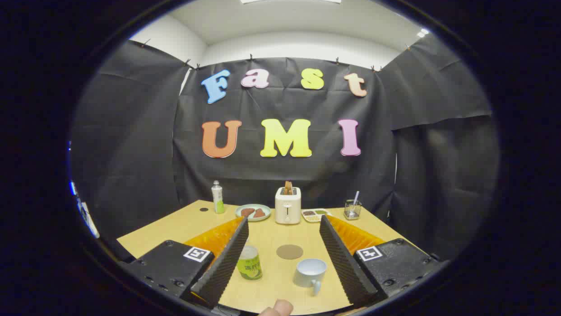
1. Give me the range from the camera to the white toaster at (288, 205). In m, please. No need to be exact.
0.62
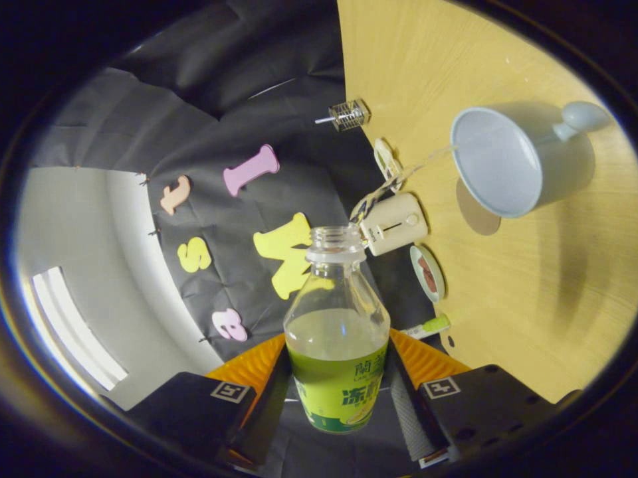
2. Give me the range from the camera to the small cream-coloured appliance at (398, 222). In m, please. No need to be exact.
0.46
